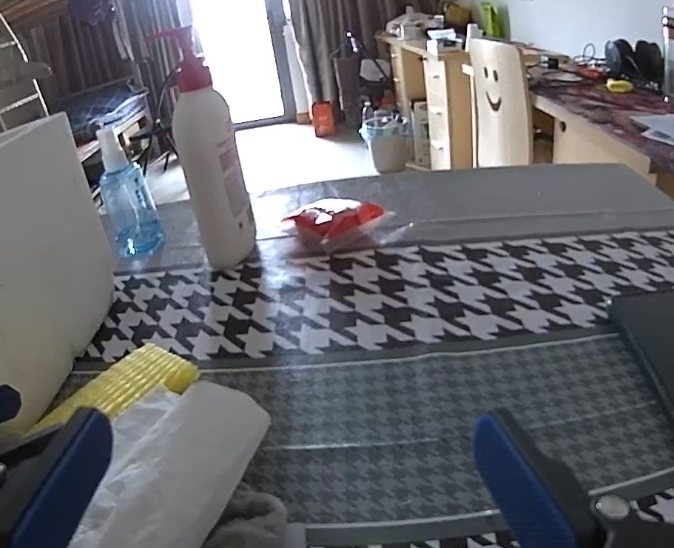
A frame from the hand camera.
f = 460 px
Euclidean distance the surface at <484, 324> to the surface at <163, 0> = 381.5 cm.
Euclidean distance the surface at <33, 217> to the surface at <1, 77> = 209.9 cm.
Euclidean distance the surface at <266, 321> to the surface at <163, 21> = 372.0 cm.
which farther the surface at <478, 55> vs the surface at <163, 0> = The surface at <163, 0>.
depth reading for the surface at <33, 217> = 23.8 cm.
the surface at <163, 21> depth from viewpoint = 307.7 cm.
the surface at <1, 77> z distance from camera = 155.3 cm.
